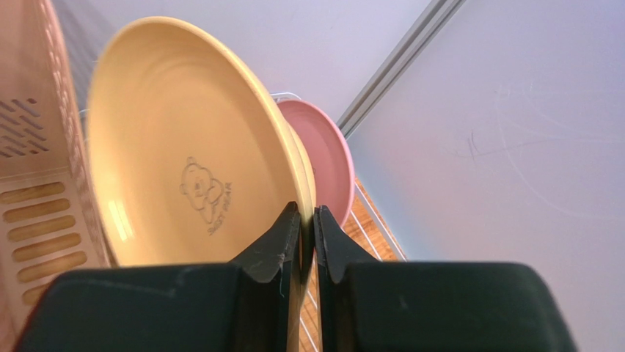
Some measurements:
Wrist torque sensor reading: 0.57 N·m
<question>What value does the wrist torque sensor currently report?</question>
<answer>The wrist torque sensor reports 0.57 N·m.</answer>
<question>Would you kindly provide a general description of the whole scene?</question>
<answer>A cream-coloured plate with a small cartoon animal drawing stands upright near the black gripper, with a pink plate behind it. A pinkish slotted container is at the left, and thin wires of a rack are visible above a brown wood-like surface. The background consists of plain, pale surfaces with a grey metallic strip.</answer>
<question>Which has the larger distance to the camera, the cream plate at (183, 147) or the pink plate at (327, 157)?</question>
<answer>The pink plate</answer>
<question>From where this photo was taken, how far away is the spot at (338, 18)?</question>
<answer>17.5 inches</answer>
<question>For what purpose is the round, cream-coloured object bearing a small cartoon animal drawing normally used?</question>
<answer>Serving or holding food</answer>
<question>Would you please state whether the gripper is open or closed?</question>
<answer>The gripper appears to be closed, with its black fingers nearly touching.</answer>
